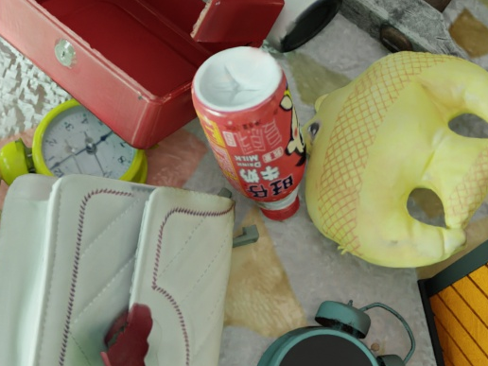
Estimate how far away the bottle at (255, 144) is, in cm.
57.9
